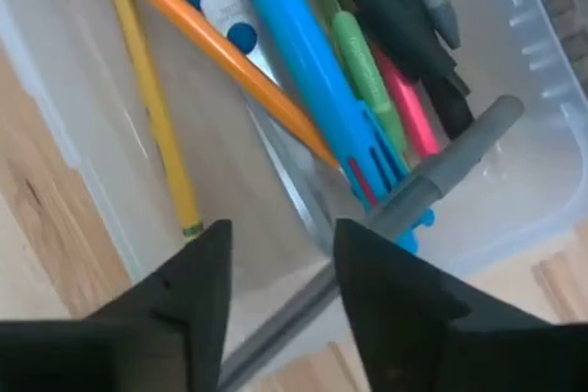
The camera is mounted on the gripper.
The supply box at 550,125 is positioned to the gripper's right.
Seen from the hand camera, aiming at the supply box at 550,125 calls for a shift up.
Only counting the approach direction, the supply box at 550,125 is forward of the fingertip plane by 48 mm.
